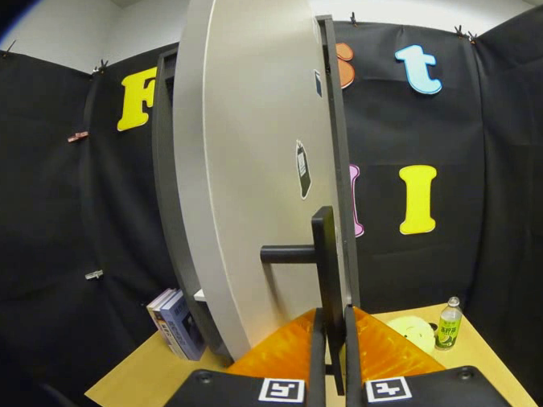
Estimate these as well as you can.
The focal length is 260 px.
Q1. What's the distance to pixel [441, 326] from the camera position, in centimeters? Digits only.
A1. 53

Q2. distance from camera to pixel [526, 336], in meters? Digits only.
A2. 0.53

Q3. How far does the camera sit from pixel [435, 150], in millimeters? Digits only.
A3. 871

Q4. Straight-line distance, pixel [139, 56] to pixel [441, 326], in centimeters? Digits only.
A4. 166

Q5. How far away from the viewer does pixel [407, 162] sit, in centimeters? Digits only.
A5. 89

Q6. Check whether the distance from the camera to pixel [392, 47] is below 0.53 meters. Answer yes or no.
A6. no

